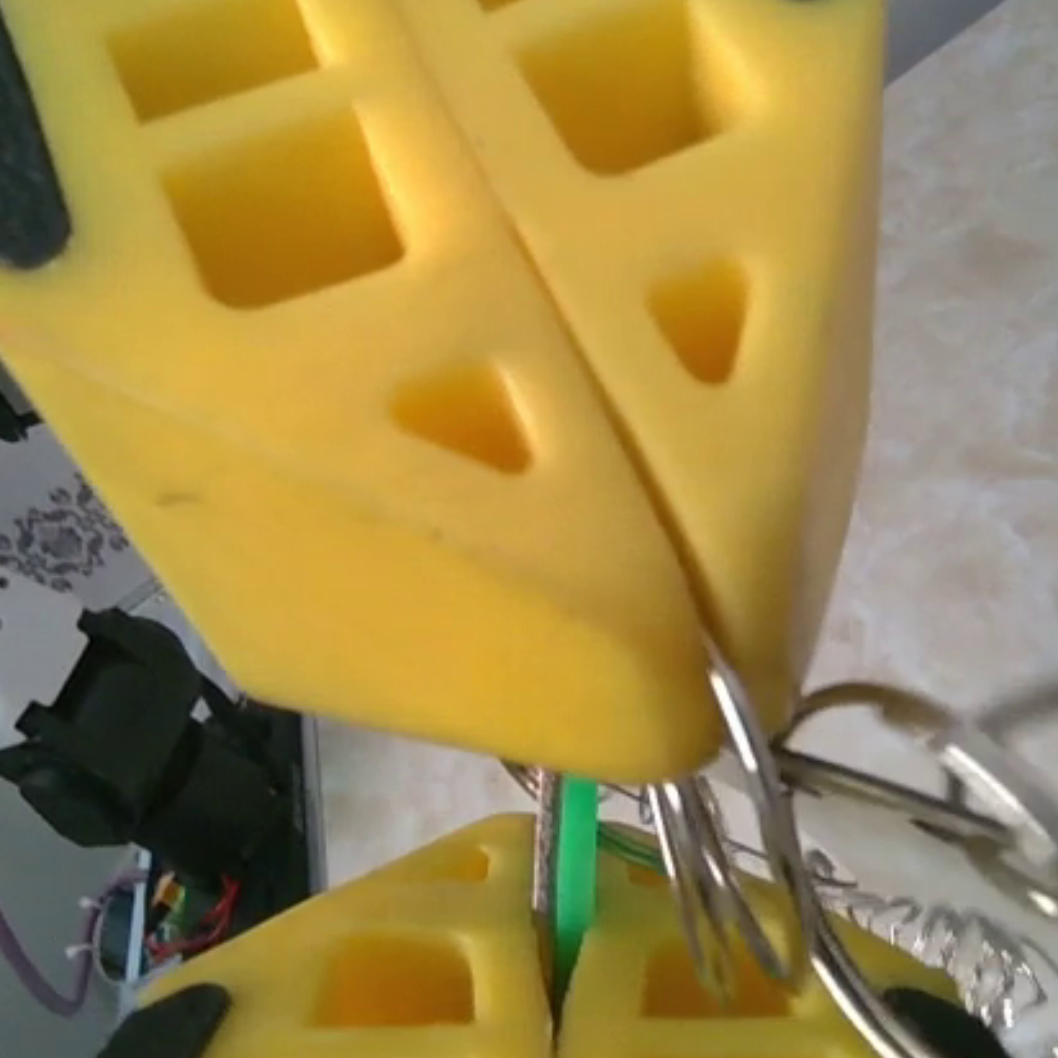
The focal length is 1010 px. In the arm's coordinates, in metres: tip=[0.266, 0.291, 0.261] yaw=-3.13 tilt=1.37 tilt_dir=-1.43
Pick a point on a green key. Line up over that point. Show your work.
Green key: at (573, 833)
Spot straight below the gripper: below the image
Offset right in the image ≈ 0.010 m
Offset up in the image ≈ -0.007 m, ignoring height (the point only appears above the landing spot because of the viewpoint)
Image right, in the arm's axes = (cos(yaw), sin(yaw)) = (cos(-3.13), sin(-3.13)) = (-1.000, -0.012)
Image up, in the arm's axes = (-sin(yaw), cos(yaw)) = (0.012, -1.000)
Move = offset right · image right + offset up · image up = 0.010 · (-1.000, -0.012) + (-0.007) · (0.012, -1.000) = (-0.010, 0.007) m
Goal = tip + move = (0.266, 0.291) + (-0.010, 0.007) = (0.256, 0.298) m
Length of the move = √((-0.010)² + 0.007²) = 0.012 m
Already lined up (within 0.02 m)? 0.012 < 0.02, so yes
